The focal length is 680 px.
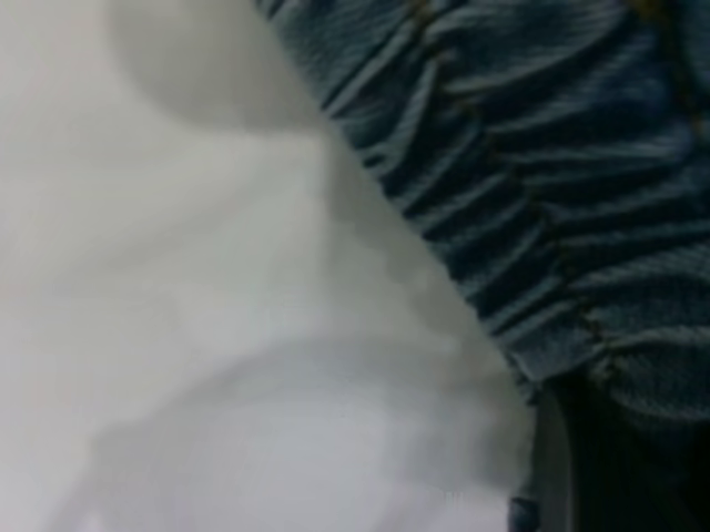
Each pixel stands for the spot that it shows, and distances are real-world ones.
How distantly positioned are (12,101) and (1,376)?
0.174 ft

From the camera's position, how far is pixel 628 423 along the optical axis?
11.7cm

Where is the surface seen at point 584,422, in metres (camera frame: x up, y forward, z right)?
(-0.024, 0.109, 0.035)

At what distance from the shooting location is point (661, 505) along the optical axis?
0.087 m

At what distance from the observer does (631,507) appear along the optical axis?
84 millimetres

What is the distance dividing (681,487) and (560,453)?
0.018m

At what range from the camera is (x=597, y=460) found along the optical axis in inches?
3.81

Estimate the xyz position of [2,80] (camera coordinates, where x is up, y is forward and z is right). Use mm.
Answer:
(34, 120, -63)

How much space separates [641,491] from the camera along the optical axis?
9.0 cm

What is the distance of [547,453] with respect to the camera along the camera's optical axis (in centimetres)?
11.8

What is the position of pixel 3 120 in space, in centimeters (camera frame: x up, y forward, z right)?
(2.7, 12.1, -6.3)

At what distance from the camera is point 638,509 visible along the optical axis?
0.083m

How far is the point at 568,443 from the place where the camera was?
0.335 feet

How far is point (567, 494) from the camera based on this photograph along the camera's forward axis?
3.46 inches
